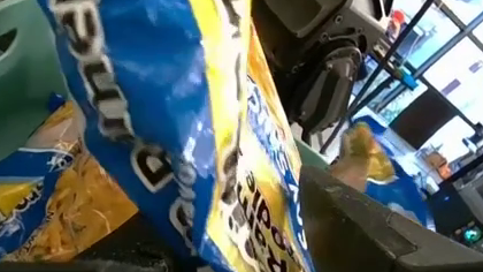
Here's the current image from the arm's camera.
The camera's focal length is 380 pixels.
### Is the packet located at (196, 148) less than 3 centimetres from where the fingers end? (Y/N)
N.

